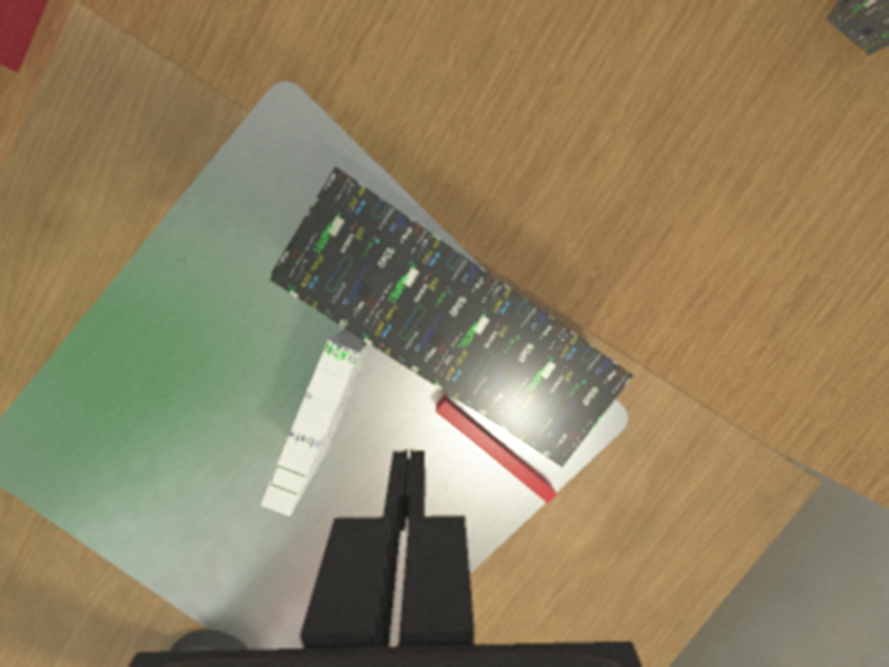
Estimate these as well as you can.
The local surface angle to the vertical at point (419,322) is 90°.
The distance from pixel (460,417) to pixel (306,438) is 13.2 cm.
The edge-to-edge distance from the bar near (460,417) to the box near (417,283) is 2.0 cm.
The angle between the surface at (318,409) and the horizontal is 0°.
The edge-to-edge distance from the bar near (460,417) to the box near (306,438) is 7.4 cm.
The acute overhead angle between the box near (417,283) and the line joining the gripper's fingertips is 35°.
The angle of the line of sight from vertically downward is 10°.
